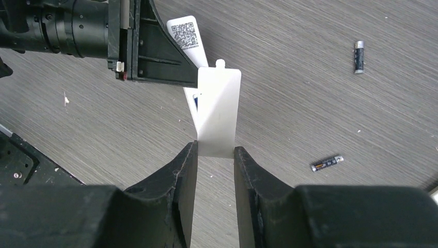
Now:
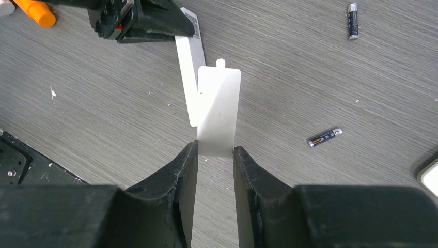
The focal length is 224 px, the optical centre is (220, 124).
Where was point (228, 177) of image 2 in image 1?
[232, 195]
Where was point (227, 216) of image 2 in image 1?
[228, 232]
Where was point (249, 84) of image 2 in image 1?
[258, 107]
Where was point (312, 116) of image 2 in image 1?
[316, 142]
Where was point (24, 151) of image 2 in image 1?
[31, 154]
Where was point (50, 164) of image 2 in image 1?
[56, 169]
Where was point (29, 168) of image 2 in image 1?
[35, 171]
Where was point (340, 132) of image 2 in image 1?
[342, 159]
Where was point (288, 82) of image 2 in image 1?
[296, 109]
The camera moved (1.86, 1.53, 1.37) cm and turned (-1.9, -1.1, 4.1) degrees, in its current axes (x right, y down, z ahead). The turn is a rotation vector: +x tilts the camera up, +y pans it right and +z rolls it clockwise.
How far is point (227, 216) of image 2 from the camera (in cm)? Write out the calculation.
Match in image 1: (228, 232)
Lens distortion: small
Corrected for the turn = (228, 232) rotated by (1.9, 1.1, -4.1) degrees = (239, 222)
Disparity in x = 239 - 227 = 12 px
Pixels from centre = 239 - 220 = 19 px
Depth = (focal length · move right - pixels from centre · move ahead) / disparity = (224 · 1.86 - 19 · 1.37) / 12 = (416.64 - 26.03) / 12 = 390.61 / 12 = 32.6 cm
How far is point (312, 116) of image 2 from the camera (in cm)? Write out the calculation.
Match in image 1: (316, 142)
Lens distortion: small
Corrected for the turn = (316, 142) rotated by (1.9, 1.1, -4.1) degrees = (322, 128)
Disparity in y = 128 - 116 = 12 px
Pixels from centre = 128 - 124 = 4 px
Depth = (focal length · move down - pixels from centre · move ahead) / disparity = (224 · 1.53 - 4 · 1.37) / 12 = (342.72 - 5.48) / 12 = 337.24 / 12 = 28.1 cm
